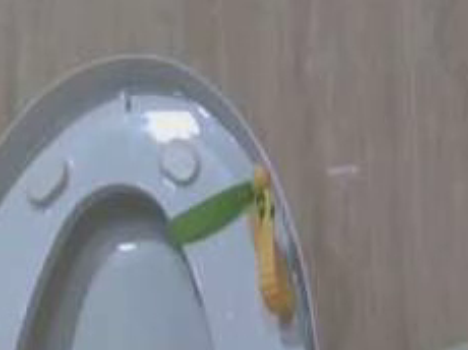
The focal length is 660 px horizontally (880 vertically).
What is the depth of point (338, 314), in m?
0.908
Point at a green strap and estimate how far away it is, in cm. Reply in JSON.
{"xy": [216, 212], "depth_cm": 60.4}
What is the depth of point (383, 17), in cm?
89.2
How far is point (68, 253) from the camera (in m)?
0.644
